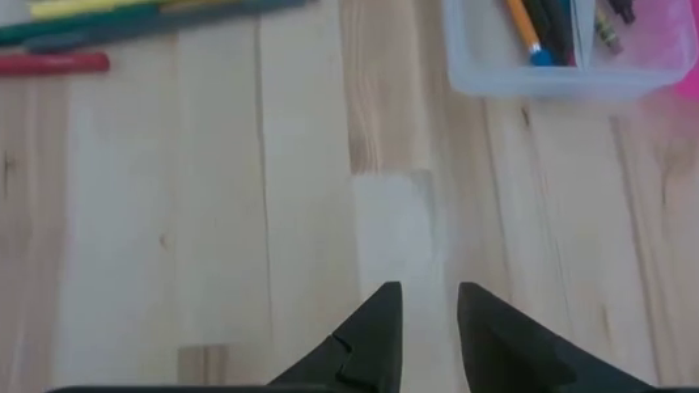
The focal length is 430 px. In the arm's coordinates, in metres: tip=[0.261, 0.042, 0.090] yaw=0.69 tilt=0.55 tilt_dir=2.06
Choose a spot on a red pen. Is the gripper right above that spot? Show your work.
Red pen: pixel (12, 64)
Where the gripper would land: (384, 300)
Error right in the image ~ -0.186 m
Error up in the image ~ 0.112 m
Image right, in the arm's axes = (cos(yaw), sin(yaw)) = (cos(0.69), sin(0.69)) = (0.771, 0.637)
Image up, in the arm's axes = (-sin(yaw), cos(yaw)) = (-0.637, 0.771)
Move = error right * image right + error up * image up = -0.186 * (0.771, 0.637) + 0.112 * (-0.637, 0.771) = (-0.215, -0.032) m
Target = tip + move = (0.261, 0.042) + (-0.215, -0.032) = (0.046, 0.010) m
Distance to move = sqrt((-0.215)**2 + (-0.032)**2) = 0.217 m
Lined up (within 0.02 m)? 0.217 >= 0.02, so no
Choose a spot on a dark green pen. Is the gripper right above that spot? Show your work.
Dark green pen: pixel (12, 34)
Where the gripper would land: (384, 300)
Error right in the image ~ -0.187 m
Error up in the image ~ 0.127 m
Image right, in the arm's axes = (cos(yaw), sin(yaw)) = (cos(0.69), sin(0.69)) = (0.771, 0.637)
Image up, in the arm's axes = (-sin(yaw), cos(yaw)) = (-0.637, 0.771)
Move = error right * image right + error up * image up = -0.187 * (0.771, 0.637) + 0.127 * (-0.637, 0.771) = (-0.225, -0.021) m
Target = tip + move = (0.261, 0.042) + (-0.225, -0.021) = (0.036, 0.021) m
Distance to move = sqrt((-0.225)**2 + (-0.021)**2) = 0.226 m
Lined up (within 0.02 m)? 0.226 >= 0.02, so no
